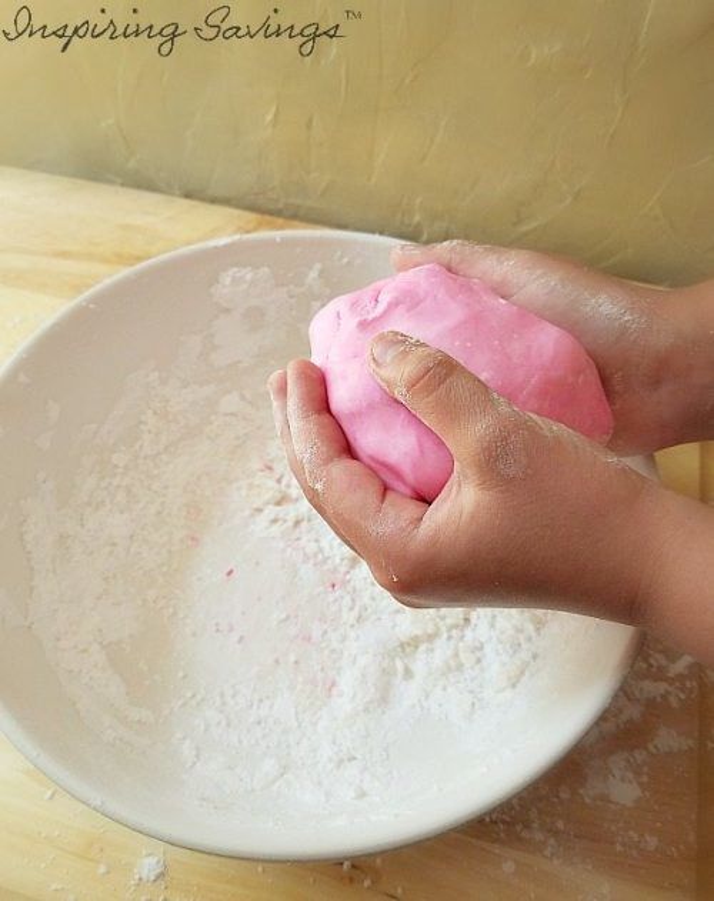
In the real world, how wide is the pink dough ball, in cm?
Approximately 9.5 centimeters.
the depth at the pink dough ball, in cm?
Approximately 48.0 centimeters.
